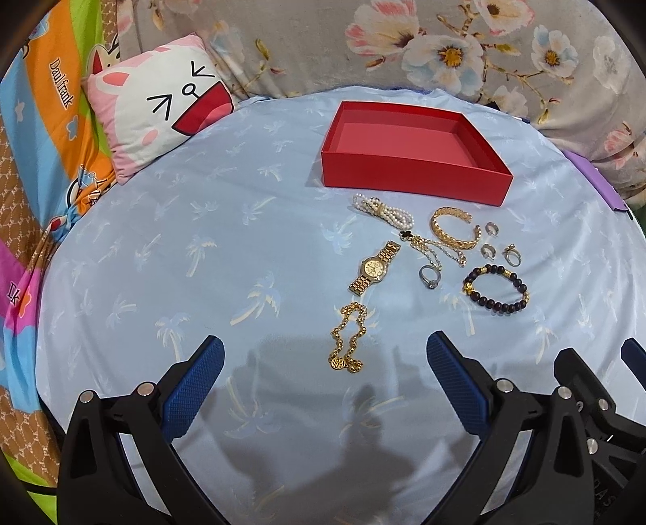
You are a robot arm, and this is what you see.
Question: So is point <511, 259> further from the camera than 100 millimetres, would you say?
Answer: yes

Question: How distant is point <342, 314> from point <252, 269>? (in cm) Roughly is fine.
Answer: about 9 centimetres

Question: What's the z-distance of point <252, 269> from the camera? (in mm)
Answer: about 226 millimetres

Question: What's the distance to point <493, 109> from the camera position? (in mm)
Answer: about 451 millimetres

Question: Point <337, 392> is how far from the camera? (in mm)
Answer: about 155 millimetres

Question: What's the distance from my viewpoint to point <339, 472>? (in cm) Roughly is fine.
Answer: about 12 centimetres

